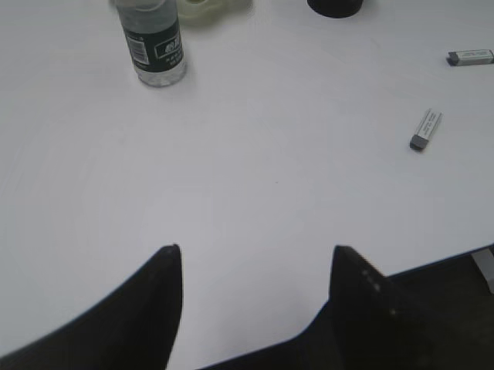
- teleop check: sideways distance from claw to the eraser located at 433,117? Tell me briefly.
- About 19.8 centimetres right.
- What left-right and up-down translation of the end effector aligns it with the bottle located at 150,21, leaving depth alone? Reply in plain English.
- Needs 9.7 centimetres left and 7.7 centimetres up to point at the bottle located at 150,21.
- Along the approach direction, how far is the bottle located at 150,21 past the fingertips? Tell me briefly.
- 29.2 centimetres.
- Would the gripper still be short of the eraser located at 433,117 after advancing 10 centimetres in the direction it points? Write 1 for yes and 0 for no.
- 1
